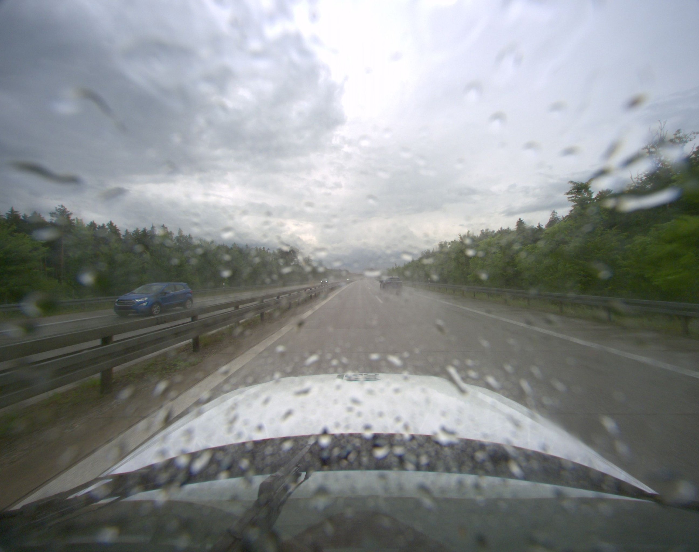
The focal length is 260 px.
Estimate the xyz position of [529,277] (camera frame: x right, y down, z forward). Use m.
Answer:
(11.31, 0.20, 16.92)

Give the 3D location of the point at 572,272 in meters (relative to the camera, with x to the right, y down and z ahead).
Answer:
(11.81, -0.11, 14.14)

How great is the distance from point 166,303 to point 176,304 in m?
0.60

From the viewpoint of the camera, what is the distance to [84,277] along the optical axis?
18.2 m

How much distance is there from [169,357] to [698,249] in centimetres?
1570

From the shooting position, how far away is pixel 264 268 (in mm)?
54358

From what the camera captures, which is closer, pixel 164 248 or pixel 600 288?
pixel 600 288

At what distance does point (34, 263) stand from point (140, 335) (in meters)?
17.6

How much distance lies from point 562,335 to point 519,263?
1386 cm

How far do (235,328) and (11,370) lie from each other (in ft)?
18.1

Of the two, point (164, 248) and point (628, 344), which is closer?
point (628, 344)

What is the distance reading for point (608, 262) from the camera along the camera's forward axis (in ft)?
38.8

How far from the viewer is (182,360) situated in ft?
16.3

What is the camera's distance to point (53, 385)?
279cm

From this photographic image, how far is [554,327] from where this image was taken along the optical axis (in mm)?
7386

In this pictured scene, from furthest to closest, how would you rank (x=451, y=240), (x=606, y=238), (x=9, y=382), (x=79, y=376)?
(x=451, y=240), (x=606, y=238), (x=79, y=376), (x=9, y=382)

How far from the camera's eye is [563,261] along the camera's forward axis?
14.6m

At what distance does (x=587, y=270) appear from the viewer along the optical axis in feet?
42.2

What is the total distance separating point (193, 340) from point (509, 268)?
68.1 ft

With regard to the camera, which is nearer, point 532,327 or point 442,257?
point 532,327

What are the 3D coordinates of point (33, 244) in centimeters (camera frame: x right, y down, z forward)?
(-1924, -176, 1568)

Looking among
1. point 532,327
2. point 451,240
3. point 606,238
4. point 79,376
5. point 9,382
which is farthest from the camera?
point 451,240

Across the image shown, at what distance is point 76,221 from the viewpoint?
61.0 ft
